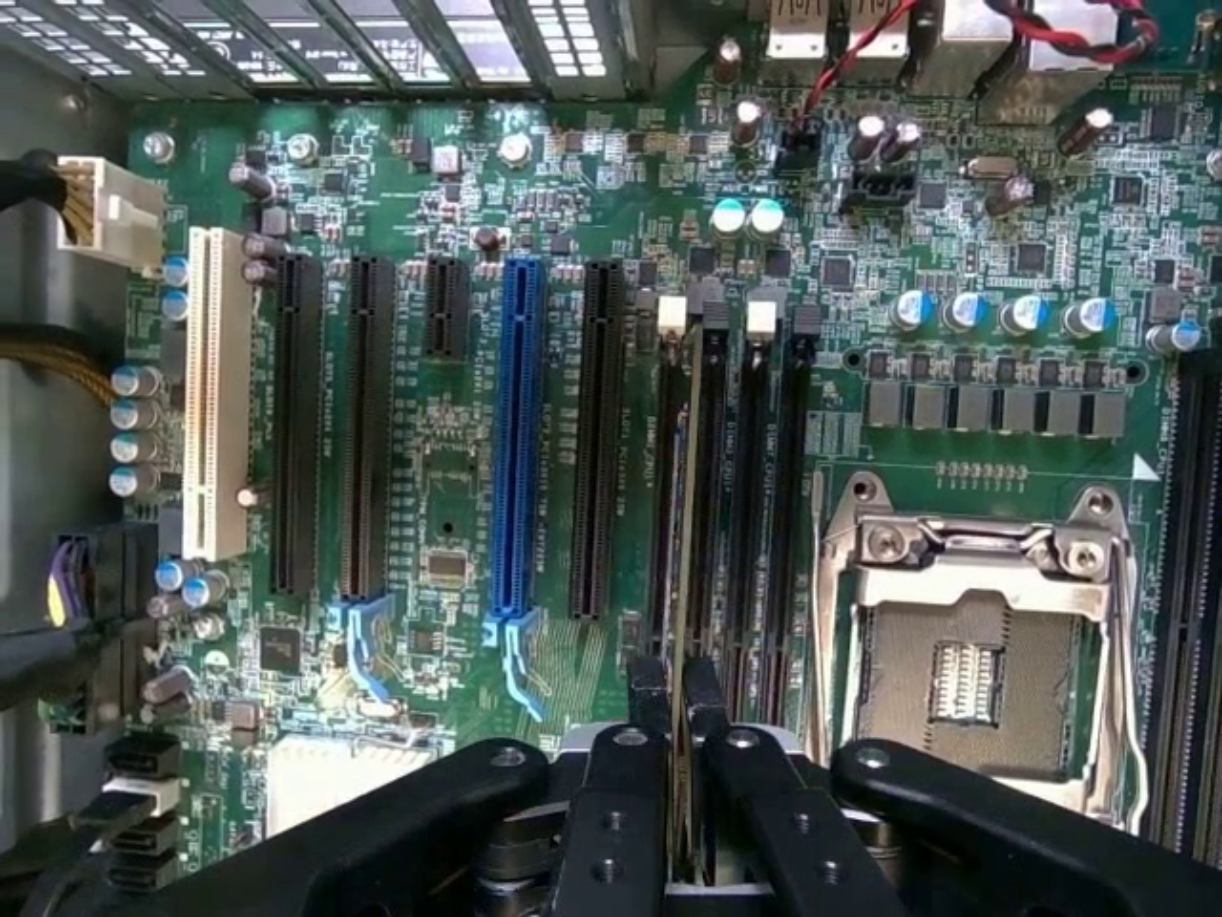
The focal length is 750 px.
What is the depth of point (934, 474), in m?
0.18
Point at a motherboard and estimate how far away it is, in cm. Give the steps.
Pixel: (531, 396)
Endpoints: (116, 475), (1175, 428)
Apparent span = √((1175 − 116)² + (475 − 428)²) = 1060 px
Real span ≈ 26.9 cm
Distance = focal length × real span / apparent span = 750 × 26.9 / 1060 = 19.0 cm
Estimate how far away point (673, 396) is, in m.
0.19
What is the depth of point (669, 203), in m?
0.19
